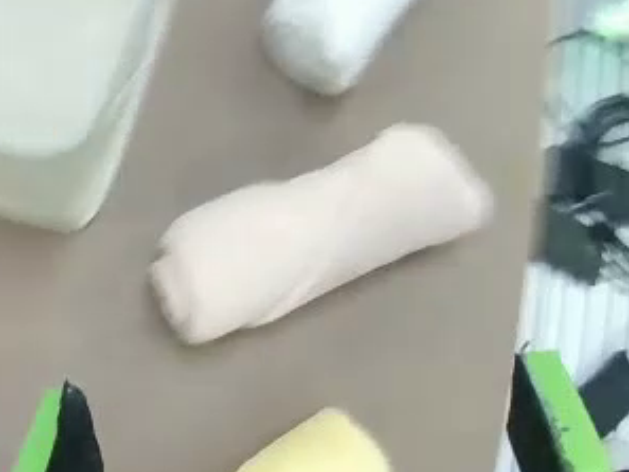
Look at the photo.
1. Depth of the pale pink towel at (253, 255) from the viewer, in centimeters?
47.8
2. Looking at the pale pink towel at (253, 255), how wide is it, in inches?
3.1
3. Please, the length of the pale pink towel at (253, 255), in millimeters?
234
